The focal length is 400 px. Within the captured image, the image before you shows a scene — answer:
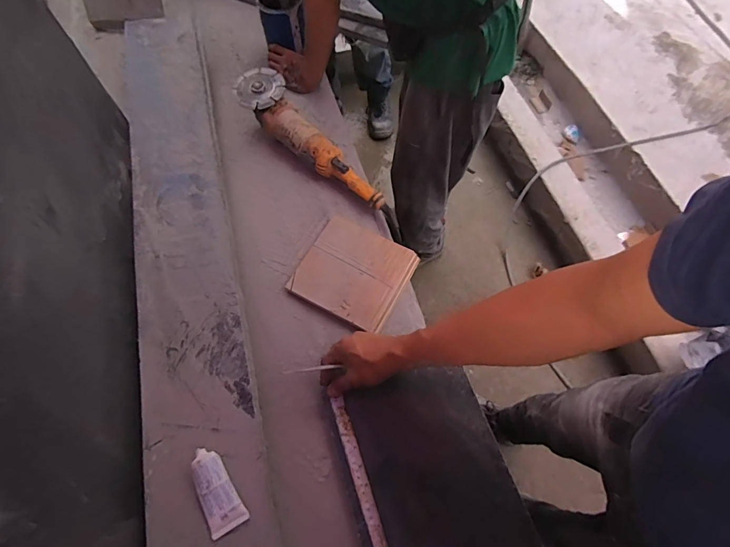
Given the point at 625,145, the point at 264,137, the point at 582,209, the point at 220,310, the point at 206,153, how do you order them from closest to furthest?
the point at 220,310 → the point at 206,153 → the point at 264,137 → the point at 582,209 → the point at 625,145

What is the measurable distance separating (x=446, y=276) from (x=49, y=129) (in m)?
1.306

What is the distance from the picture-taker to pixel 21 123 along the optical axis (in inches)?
19.66

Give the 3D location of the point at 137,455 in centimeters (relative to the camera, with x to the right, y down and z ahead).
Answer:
(-30.5, 24.4, 54.1)

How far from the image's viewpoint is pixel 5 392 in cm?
36.1

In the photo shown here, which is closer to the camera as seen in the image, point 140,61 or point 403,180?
point 140,61

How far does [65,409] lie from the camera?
17.08 inches

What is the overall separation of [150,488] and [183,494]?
0.044 metres

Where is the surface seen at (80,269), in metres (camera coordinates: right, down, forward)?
(-0.364, -0.006, 0.516)

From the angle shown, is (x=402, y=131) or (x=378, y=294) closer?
(x=378, y=294)

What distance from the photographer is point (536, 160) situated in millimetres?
1614

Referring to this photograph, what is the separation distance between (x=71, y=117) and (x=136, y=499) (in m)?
0.562

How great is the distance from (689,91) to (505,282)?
130.7 cm

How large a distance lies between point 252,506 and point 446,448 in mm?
277

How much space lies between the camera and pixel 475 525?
543 mm

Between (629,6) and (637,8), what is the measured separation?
4.5 centimetres

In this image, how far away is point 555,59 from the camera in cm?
199.8

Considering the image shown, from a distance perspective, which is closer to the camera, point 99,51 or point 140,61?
point 140,61

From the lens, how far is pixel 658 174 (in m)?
1.598

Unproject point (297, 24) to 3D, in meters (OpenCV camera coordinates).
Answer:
(-0.154, -0.571, 0.924)

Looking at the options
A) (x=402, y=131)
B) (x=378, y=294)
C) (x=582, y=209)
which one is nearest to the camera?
(x=378, y=294)

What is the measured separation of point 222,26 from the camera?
41.43 inches

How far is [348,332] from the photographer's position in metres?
0.682
